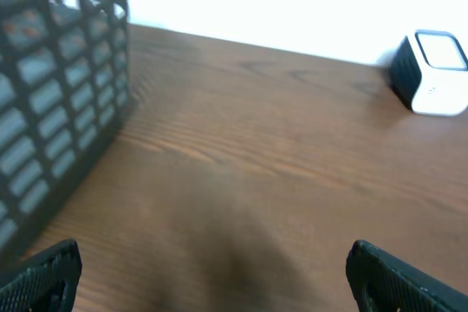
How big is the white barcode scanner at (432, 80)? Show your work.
Actual size ≈ 14.1 cm
Opposite edges: (409, 35), (451, 115)
Size in pixels = sqrt((451 - 409)^2 + (115 - 35)^2) = 90 px
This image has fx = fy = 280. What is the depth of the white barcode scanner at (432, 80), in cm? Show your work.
Distance from the camera = focal length * actual size / size in pixels = 280 * 14.1 / 90 = 43.9 cm
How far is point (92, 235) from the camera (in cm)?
24.6
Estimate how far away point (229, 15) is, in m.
0.55
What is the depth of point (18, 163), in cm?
18.2
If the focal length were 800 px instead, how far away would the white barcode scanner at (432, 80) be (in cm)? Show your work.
Distance from the camera = focal length * actual size / size in pixels = 800 * 14.1 / 90 = 125.3 cm
